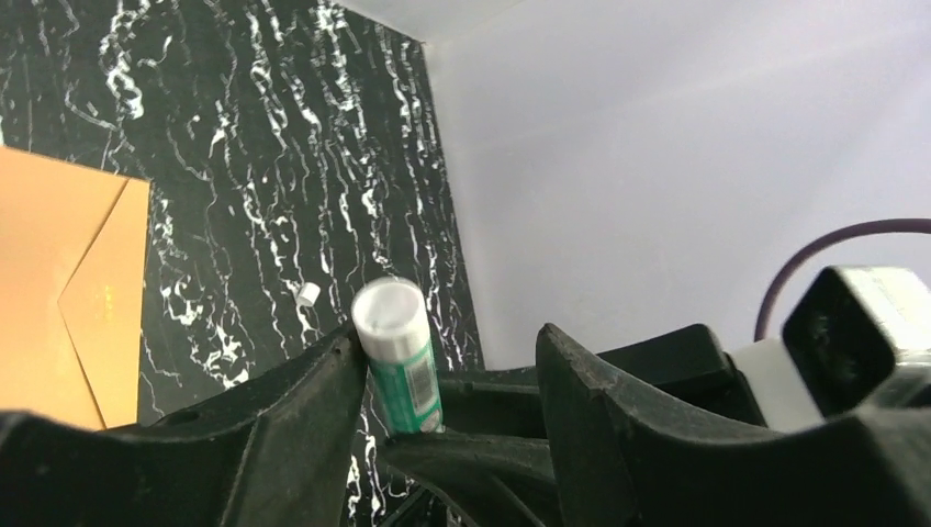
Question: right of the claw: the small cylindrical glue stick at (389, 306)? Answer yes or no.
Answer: no

